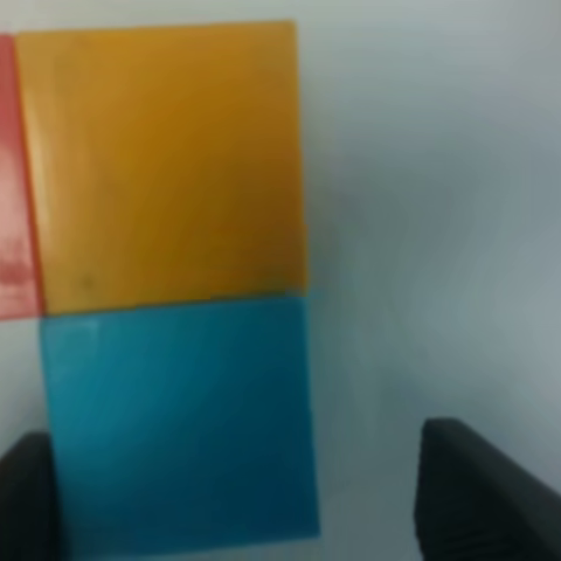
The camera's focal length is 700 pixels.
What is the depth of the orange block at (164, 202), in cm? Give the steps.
Actual size ≈ 4.1 cm
Opposite edges: (154, 28), (170, 302)
Size in pixels = sqrt((170 - 154)^2 + (302 - 28)^2) = 274 px
Depth = focal length * actual size / size in pixels = 700 * 4.1 / 274 = 10.5 cm
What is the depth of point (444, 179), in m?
0.149
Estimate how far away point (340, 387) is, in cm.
15.1
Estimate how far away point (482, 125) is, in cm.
14.9
